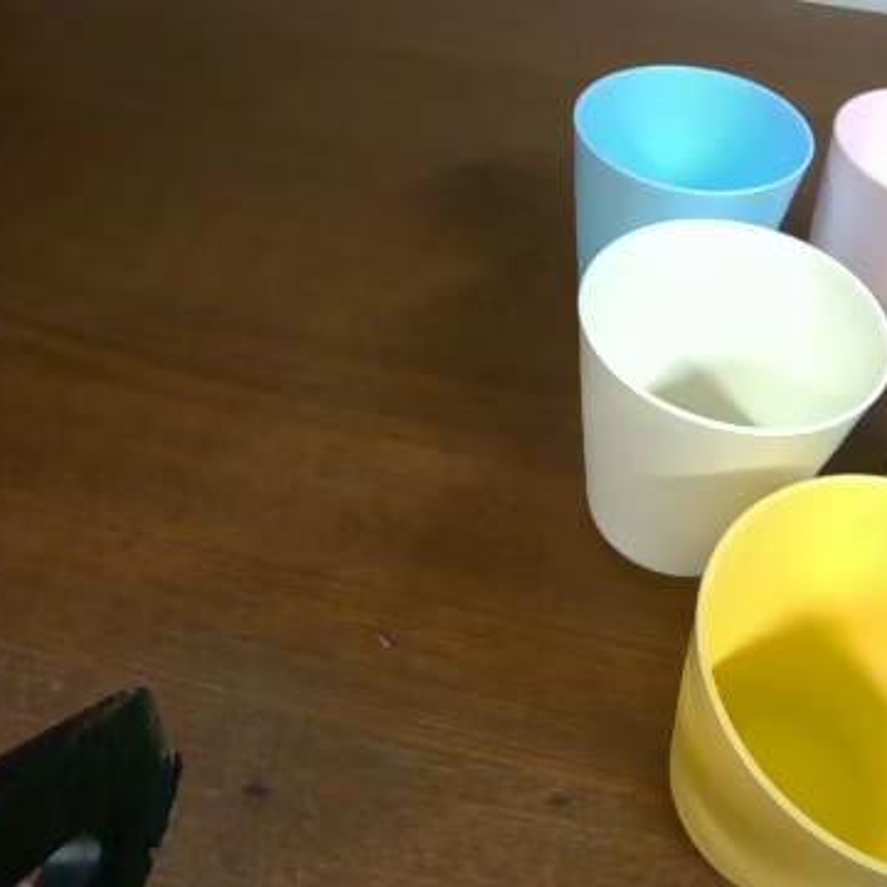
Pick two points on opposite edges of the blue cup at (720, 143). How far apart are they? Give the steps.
Physical size ≈ 7.7 cm
Edges: (576, 177), (806, 123)
Apparent size = √((806 - 576)² + (177 - 123)²) = 236 px
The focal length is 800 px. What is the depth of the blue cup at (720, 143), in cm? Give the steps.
Depth = focal length × physical size / apparent size = 800 × 7.7 / 236 = 26.1 cm
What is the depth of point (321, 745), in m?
0.21
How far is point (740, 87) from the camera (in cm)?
26.9
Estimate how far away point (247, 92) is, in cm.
41.4
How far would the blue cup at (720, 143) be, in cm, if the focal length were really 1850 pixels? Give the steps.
Depth = focal length × physical size / apparent size = 1850 × 7.7 / 236 = 60.4 cm
